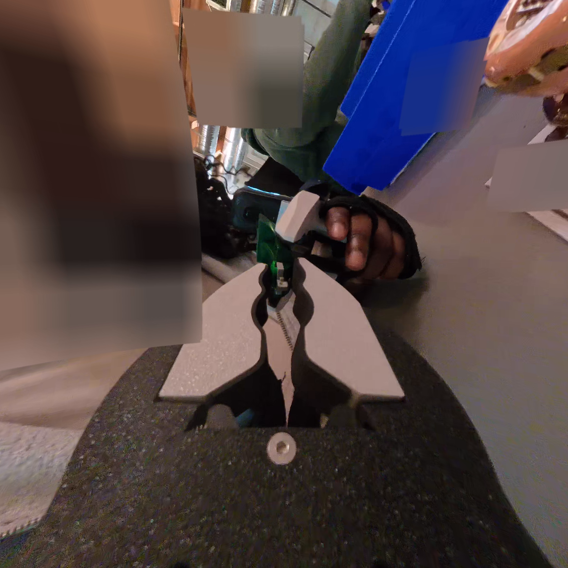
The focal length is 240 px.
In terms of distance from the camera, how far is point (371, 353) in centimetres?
7.5

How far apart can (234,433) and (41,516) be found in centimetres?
22.3

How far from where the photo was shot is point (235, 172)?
4.91m

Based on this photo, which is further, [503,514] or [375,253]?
[375,253]

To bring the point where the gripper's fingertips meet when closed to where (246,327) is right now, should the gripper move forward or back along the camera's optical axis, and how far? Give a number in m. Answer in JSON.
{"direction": "back", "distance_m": 0.060}

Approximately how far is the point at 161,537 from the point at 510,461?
0.14 meters

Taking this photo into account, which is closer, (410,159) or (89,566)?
(89,566)

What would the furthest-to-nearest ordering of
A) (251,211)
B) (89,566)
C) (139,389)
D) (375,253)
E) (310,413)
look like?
(251,211), (310,413), (375,253), (139,389), (89,566)

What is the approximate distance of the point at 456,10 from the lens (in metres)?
0.21

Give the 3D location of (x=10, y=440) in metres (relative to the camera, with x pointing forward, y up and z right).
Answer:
(0.170, -0.112, -0.196)

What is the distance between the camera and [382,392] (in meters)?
0.06

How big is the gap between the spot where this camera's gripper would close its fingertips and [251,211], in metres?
0.14

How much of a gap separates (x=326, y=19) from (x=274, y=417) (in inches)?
229.85

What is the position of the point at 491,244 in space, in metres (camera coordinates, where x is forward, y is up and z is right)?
(0.159, 0.027, 0.139)

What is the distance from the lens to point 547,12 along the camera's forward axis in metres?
0.09

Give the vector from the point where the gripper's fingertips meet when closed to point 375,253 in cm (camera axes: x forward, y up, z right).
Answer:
(4.9, 1.4, 7.5)

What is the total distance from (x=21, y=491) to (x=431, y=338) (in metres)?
0.30

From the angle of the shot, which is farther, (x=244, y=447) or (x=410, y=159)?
(x=410, y=159)

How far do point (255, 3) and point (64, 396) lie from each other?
5.55m

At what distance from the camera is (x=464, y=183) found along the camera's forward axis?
0.21 m

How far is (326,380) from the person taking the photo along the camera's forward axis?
0.07 meters

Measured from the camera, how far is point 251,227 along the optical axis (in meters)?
0.27

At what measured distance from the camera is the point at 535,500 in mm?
94

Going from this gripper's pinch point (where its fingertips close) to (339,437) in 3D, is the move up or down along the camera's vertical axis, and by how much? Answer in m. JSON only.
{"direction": "down", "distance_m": 0.043}

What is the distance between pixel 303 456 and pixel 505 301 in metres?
0.15

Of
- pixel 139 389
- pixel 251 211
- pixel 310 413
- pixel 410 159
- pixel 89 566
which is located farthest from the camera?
pixel 410 159

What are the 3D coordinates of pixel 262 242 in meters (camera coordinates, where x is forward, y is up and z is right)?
(0.145, 0.025, -0.013)
